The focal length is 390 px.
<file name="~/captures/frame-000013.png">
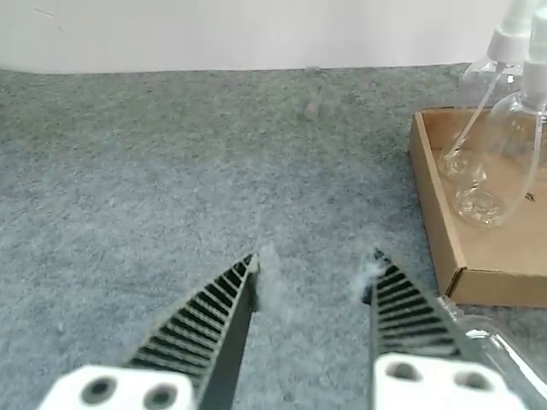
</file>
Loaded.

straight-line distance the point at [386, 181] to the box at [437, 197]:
70 millimetres
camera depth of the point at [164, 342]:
94 millimetres
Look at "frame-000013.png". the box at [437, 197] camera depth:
251 millimetres
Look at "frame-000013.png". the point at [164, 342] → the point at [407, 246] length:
219 millimetres
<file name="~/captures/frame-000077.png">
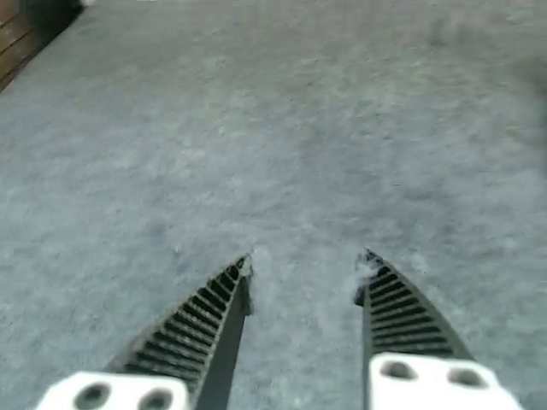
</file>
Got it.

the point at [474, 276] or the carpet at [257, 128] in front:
The point at [474, 276]
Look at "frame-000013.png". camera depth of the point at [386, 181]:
318 millimetres
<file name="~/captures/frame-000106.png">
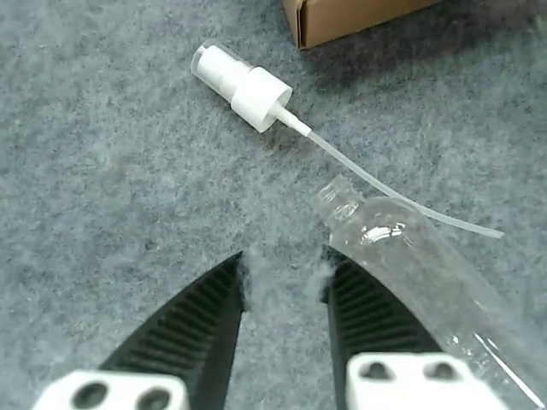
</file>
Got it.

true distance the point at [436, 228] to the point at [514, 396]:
80 millimetres
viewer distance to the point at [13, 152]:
183 millimetres
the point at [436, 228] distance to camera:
170 millimetres
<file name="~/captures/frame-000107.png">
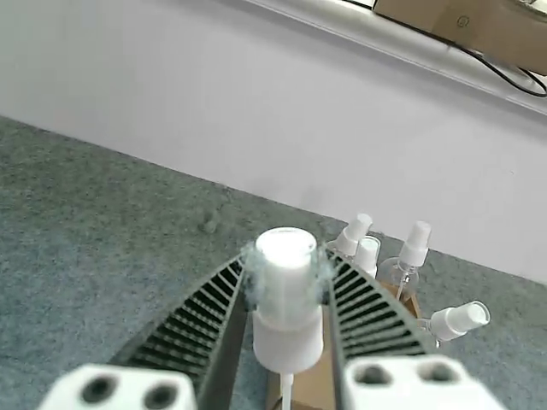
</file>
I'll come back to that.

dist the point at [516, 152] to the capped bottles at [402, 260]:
235 millimetres
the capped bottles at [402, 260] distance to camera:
363 millimetres
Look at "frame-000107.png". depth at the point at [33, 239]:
377 millimetres
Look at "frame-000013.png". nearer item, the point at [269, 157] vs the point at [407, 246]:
The point at [407, 246]
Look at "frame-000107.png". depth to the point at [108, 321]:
338 millimetres
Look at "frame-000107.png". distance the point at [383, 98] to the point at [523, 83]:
134 millimetres
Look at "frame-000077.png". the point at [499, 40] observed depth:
304 millimetres
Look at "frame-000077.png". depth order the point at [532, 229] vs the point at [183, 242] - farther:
The point at [183, 242]
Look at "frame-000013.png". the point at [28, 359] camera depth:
244 millimetres
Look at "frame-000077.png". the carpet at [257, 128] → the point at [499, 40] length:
202 millimetres
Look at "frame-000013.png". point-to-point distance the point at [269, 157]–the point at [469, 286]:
192 millimetres
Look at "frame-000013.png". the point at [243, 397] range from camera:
219 millimetres
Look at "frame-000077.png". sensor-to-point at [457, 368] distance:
78 millimetres
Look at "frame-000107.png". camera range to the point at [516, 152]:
470 millimetres
